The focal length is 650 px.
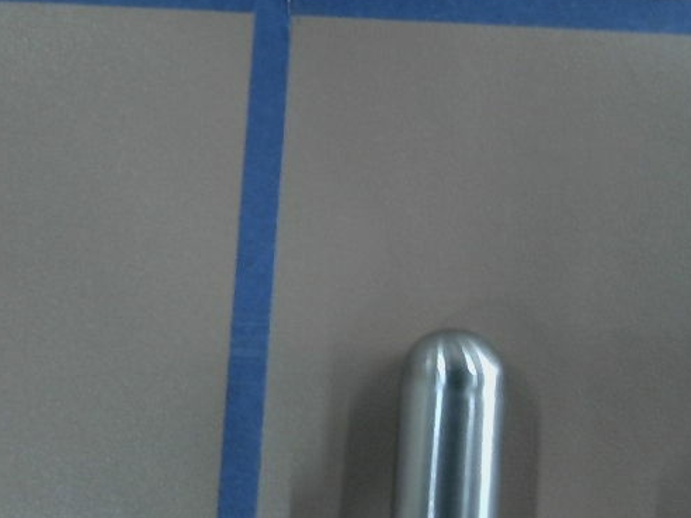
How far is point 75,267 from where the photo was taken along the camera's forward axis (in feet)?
0.56

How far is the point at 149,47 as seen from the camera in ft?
0.57

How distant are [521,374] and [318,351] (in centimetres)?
5.2

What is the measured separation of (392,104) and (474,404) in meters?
0.08

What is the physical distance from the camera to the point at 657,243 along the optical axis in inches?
6.40

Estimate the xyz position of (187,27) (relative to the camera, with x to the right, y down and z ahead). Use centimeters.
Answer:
(-4.2, -6.1, 17.3)

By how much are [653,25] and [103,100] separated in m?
0.14

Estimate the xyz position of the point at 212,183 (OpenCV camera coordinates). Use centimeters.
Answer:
(-3.4, -2.0, 17.1)

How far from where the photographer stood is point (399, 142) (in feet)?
0.55

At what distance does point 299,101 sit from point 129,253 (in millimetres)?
59

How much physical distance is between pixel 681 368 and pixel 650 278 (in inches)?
0.93

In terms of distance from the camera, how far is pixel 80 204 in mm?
173

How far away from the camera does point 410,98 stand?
16.9 cm

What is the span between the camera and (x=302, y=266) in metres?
0.17

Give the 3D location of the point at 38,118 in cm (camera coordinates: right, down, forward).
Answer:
(-8.1, -3.7, 17.5)

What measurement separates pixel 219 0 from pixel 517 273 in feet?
0.35

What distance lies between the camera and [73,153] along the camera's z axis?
0.570 ft

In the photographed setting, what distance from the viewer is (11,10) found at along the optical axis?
0.18 m
